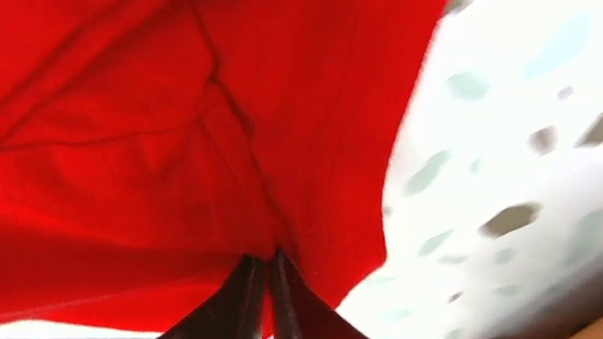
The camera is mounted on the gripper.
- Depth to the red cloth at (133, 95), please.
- 11.1 cm
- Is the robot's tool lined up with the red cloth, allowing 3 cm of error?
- no
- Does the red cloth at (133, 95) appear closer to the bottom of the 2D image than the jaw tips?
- no
